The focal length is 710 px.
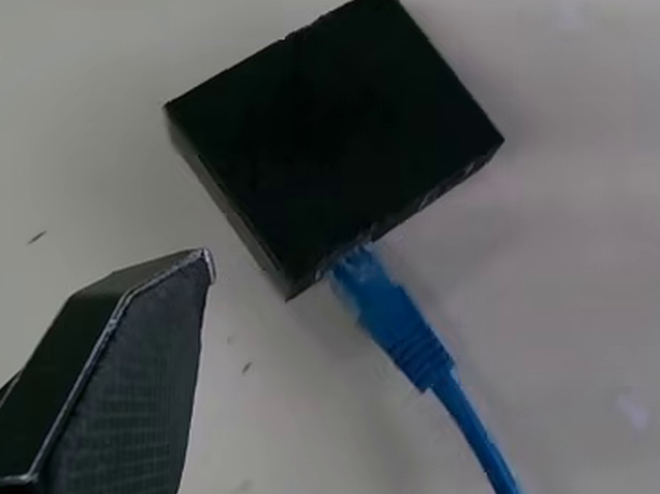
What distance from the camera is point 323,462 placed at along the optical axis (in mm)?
143

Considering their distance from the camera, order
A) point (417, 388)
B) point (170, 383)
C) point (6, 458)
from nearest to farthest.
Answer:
point (6, 458) < point (170, 383) < point (417, 388)

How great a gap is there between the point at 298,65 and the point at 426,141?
0.03m

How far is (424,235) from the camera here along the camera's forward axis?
157 mm

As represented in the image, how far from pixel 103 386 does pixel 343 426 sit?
82mm

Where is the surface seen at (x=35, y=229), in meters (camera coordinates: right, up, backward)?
(-0.059, 0.004, -0.149)

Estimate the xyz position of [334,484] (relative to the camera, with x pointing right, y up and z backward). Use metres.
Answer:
(0.001, -0.047, -0.142)

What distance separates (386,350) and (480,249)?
0.03m

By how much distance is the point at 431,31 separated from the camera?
17.2 centimetres

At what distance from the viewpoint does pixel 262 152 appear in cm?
14.3

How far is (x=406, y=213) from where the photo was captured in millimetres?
151

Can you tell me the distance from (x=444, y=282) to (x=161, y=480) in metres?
0.09

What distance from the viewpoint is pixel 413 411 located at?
0.15 m

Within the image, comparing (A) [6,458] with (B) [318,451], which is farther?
(B) [318,451]

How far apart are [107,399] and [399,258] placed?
0.308 ft

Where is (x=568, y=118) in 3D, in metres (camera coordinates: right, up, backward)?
(0.058, 0.031, -0.168)

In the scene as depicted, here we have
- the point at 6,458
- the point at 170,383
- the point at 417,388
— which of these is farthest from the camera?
the point at 417,388

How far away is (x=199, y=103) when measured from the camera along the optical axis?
0.475 ft

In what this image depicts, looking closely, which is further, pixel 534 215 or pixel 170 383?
pixel 534 215

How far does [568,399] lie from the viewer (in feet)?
0.48

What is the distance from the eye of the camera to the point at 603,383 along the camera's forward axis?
0.15m

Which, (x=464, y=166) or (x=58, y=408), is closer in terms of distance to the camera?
(x=58, y=408)

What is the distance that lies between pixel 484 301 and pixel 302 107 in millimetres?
57
